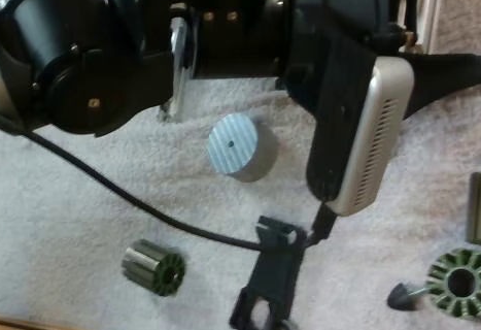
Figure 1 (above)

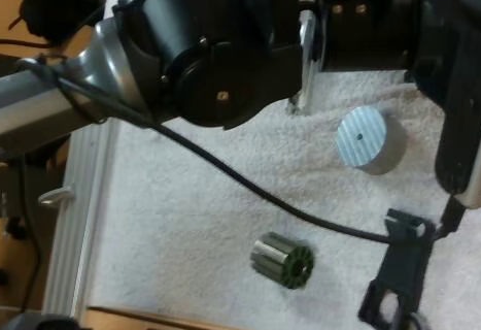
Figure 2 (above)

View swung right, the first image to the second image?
no
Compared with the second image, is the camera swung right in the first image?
yes
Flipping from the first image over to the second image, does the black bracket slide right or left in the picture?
right
